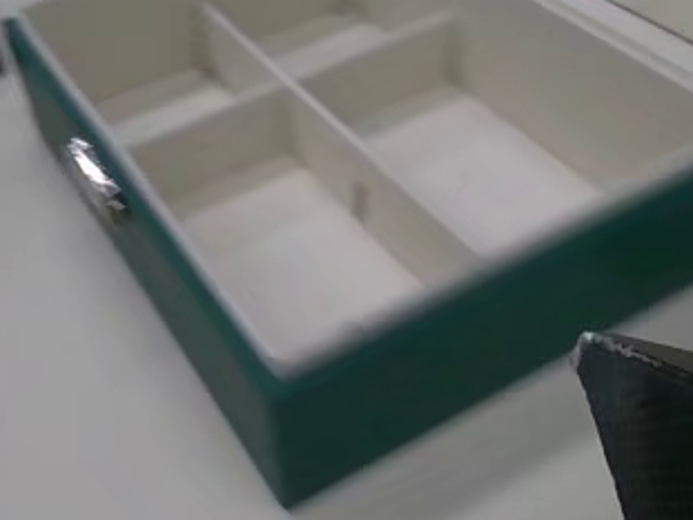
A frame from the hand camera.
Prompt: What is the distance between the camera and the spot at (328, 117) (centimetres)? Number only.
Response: 31.8

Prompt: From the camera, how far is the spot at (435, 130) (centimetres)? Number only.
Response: 36.0

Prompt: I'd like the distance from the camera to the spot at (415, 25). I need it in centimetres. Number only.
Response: 35.7

